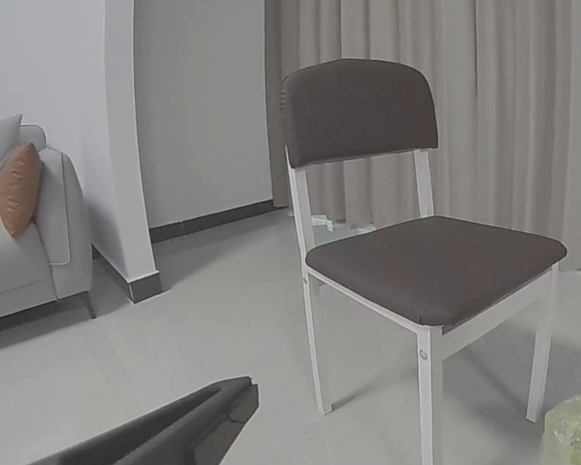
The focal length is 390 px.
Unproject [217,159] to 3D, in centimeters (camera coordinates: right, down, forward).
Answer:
(-47.9, -45.9, 255.3)

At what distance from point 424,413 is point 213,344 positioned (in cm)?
88.5

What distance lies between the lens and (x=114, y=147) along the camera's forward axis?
1.491 m

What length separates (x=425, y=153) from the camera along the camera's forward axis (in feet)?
2.930

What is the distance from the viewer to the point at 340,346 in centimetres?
118.9

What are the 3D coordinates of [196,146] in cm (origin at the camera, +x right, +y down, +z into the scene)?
(-59.5, -51.6, 244.8)

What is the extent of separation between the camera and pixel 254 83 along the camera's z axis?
2.594 m

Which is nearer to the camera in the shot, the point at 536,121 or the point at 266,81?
the point at 536,121

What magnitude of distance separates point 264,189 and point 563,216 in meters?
1.986

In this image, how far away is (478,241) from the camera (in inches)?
26.82

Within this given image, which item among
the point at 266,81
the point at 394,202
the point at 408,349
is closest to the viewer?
the point at 408,349

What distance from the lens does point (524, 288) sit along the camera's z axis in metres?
0.554

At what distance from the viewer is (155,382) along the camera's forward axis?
3.717 feet

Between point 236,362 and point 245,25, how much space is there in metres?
2.155

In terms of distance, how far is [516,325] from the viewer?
3.605ft

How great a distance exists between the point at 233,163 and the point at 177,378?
67.75 inches

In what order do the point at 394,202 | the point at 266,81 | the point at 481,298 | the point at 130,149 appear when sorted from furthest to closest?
the point at 266,81 > the point at 394,202 > the point at 130,149 > the point at 481,298

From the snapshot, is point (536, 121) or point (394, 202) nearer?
point (536, 121)

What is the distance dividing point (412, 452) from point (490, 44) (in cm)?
155.5

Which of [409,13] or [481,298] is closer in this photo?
[481,298]

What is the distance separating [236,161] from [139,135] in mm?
658

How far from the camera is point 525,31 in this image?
4.069ft

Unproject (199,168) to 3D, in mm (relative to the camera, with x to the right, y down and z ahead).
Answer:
(-577, -385, 2492)
